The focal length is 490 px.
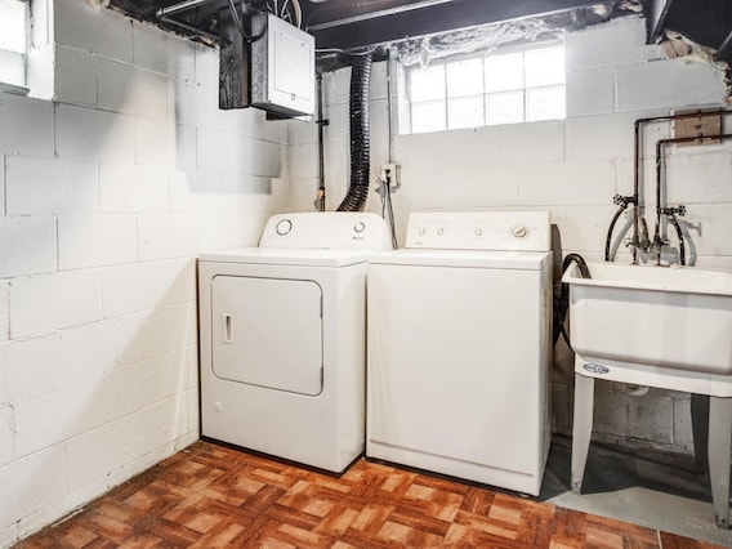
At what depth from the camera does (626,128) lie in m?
2.19

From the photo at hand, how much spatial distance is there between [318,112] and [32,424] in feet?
6.83

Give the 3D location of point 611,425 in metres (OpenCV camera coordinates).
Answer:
(1.18, 0.72, 2.29)

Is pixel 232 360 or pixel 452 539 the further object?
pixel 232 360

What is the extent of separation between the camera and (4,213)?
5.39 ft

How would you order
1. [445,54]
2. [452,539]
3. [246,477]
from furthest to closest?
1. [445,54]
2. [246,477]
3. [452,539]

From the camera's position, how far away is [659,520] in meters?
1.71

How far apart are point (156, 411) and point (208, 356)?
33cm

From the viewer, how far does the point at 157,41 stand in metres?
2.16

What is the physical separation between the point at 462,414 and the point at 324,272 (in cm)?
81

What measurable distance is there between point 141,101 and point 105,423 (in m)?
1.33

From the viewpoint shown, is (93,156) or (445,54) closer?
(93,156)

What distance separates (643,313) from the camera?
5.45ft

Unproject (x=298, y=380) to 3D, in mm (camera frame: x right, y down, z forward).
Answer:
(-291, 461, 2120)

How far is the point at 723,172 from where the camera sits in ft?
6.69

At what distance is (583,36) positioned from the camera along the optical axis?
2.25m

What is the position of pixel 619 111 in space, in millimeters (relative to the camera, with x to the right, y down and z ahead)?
(1162, -747, 2196)

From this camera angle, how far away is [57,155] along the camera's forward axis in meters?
1.79

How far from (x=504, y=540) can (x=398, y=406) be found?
2.18 ft

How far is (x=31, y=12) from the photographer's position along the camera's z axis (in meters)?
1.80

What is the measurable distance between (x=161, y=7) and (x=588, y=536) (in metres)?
2.65

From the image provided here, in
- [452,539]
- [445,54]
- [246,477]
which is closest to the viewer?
[452,539]

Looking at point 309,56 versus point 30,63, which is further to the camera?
point 309,56
